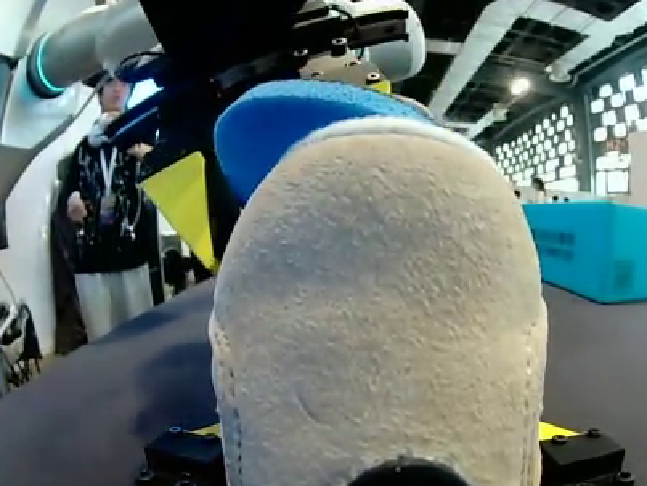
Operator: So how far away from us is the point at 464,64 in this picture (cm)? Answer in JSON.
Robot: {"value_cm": 568.1}
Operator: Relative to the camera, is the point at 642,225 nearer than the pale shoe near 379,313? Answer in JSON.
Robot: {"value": false}
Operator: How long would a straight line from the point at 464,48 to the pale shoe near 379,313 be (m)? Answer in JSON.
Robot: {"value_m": 6.770}
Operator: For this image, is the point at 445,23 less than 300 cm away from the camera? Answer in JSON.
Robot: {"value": false}
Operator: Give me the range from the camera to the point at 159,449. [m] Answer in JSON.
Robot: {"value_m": 0.077}
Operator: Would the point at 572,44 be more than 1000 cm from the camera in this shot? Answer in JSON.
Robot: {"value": false}
